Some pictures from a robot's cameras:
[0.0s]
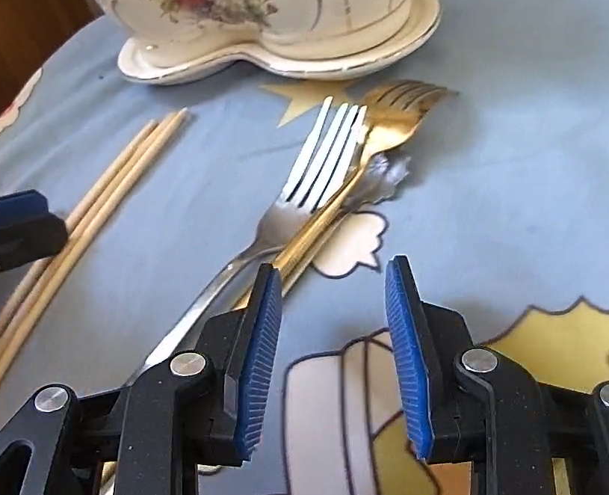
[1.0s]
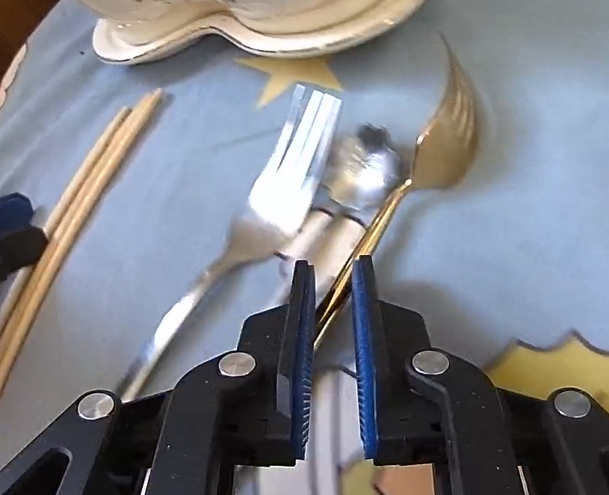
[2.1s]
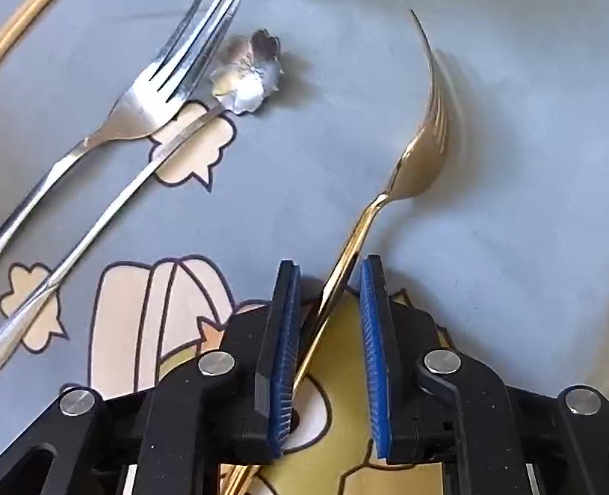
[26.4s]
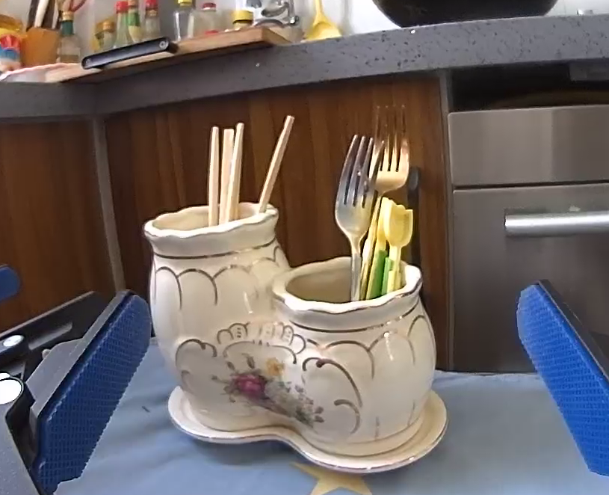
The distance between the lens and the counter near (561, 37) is 0.334 meters.
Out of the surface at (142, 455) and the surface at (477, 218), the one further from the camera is the surface at (477, 218).
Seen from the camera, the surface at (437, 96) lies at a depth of 0.422 meters.
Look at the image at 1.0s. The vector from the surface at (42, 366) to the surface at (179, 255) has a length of 0.078 meters.
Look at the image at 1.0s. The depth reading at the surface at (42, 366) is 0.163 meters.
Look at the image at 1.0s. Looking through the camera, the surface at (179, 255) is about 0.164 meters away.
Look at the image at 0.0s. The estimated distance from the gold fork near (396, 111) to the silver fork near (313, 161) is 0.038 meters.
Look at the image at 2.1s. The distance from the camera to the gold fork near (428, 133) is 0.133 meters.
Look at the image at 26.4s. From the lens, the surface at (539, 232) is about 0.377 meters away.
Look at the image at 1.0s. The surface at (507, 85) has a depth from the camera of 0.146 meters.
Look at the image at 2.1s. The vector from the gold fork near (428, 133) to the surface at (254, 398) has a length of 0.093 meters.
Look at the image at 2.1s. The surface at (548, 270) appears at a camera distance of 0.125 meters.
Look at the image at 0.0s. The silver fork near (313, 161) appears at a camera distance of 0.178 meters.
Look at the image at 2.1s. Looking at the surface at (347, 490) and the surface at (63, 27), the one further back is the surface at (63, 27).
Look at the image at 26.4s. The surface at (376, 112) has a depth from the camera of 0.449 meters.
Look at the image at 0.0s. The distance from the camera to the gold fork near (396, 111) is 0.166 meters.
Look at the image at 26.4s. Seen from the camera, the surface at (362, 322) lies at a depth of 0.219 meters.
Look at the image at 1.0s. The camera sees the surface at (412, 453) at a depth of 0.074 meters.
